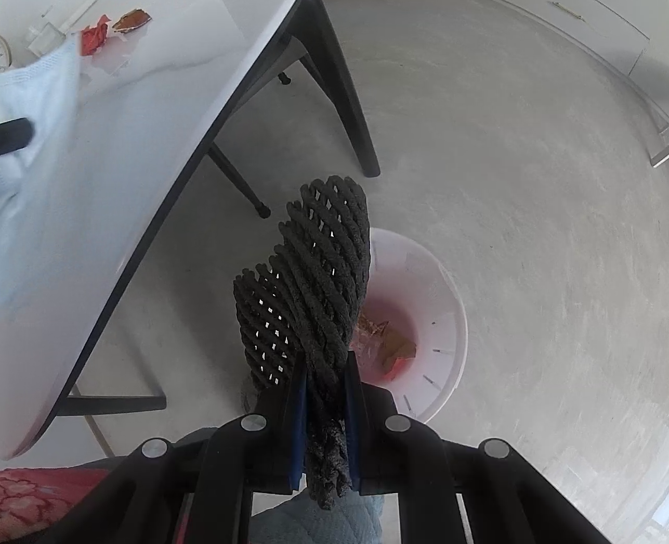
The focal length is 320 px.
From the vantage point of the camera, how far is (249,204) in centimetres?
102.0

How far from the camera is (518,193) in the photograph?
850 millimetres

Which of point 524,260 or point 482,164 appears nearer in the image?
point 524,260

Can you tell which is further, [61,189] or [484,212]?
[484,212]

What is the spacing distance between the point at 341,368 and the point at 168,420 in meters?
1.11

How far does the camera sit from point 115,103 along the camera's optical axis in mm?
212

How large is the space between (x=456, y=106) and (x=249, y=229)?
2.713 ft

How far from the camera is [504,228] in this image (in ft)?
2.74

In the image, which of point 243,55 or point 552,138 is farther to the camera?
point 552,138

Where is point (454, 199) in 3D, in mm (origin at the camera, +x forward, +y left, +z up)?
(884, -354, 214)

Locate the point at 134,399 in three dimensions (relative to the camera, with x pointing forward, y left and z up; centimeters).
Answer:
(83.4, 64.5, -40.9)

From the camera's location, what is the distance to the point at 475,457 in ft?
0.21

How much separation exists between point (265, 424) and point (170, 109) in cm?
21.4

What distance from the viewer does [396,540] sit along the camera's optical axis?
68.8 centimetres

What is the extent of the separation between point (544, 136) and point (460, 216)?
490 millimetres

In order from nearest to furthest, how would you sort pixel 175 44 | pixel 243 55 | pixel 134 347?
pixel 243 55 → pixel 175 44 → pixel 134 347

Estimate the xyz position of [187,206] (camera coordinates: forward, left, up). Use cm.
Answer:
(107.7, 53.6, 24.2)

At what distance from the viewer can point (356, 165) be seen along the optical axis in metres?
0.97

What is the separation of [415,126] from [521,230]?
47.5 centimetres

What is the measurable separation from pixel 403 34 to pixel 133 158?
4.576 feet

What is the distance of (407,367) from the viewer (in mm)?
499

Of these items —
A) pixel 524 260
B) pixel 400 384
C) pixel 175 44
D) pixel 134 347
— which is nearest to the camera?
pixel 175 44

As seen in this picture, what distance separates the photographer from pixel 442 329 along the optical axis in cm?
39.2
